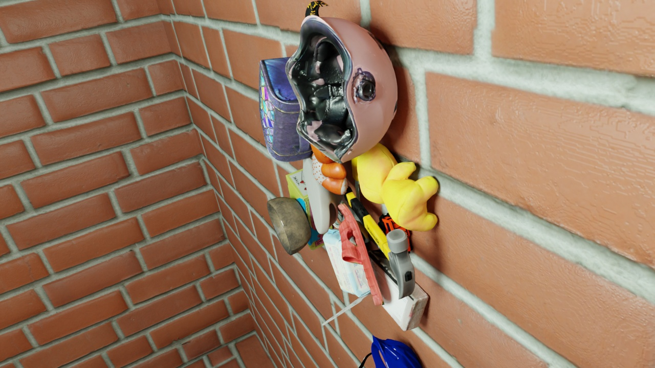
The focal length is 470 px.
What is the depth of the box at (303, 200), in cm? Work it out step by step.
Edge pixels: (292, 172), (316, 248)
True size across the view ≈ 22.7 cm
Apparent size = √((316 − 292)² + (248 − 172)²) = 80 px
Depth = focal length × true size / apparent size = 470 × 22.7 / 80 = 133.4 cm
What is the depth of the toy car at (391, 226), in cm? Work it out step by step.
Edge pixels: (379, 218), (411, 244)
True size across the view ≈ 8.5 cm
Apparent size = √((411 − 379)² + (244 − 218)²) = 41 px
Depth = focal length × true size / apparent size = 470 × 8.5 / 41 = 97.4 cm
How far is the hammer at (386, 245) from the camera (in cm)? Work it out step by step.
Edge pixels: (349, 187), (409, 295)
True size across the view ≈ 25.4 cm
Apparent size = √((409 − 349)² + (295 − 187)²) = 124 px
Depth = focal length × true size / apparent size = 470 × 25.4 / 124 = 96.3 cm
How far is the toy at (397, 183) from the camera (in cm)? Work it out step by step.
Edge pixels: (356, 157), (437, 223)
True size across the view ≈ 19.8 cm
Apparent size = √((437 − 356)² + (223 − 157)²) = 104 px
Depth = focal length × true size / apparent size = 470 × 19.8 / 104 = 89.5 cm
